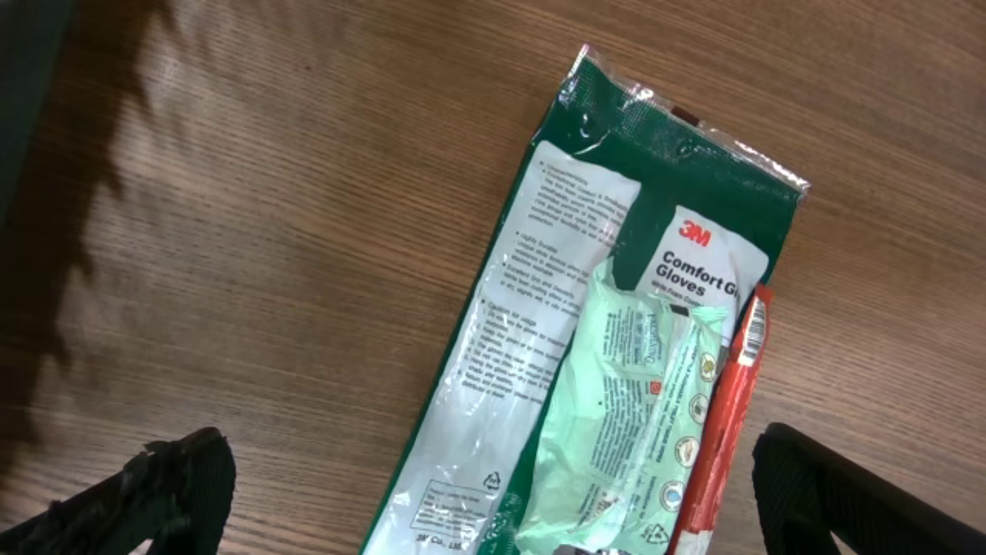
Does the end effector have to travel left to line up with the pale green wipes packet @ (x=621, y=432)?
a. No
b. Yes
a. No
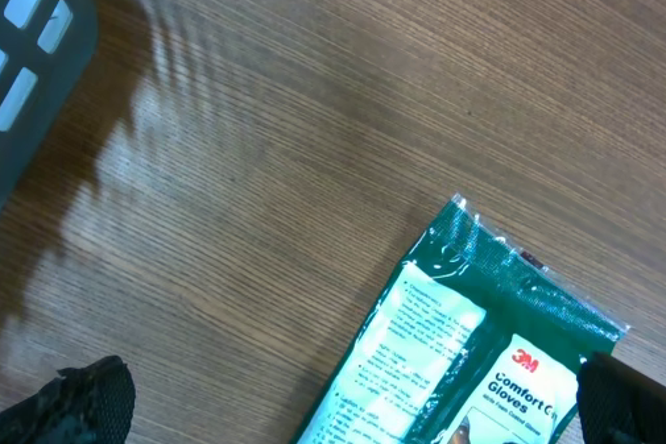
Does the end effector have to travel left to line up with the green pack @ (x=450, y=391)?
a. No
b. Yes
a. No
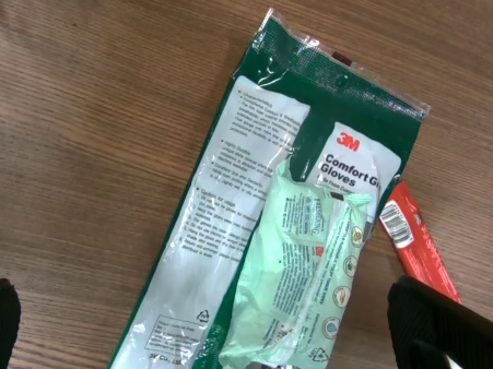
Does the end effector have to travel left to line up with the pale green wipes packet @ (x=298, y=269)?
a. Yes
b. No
b. No
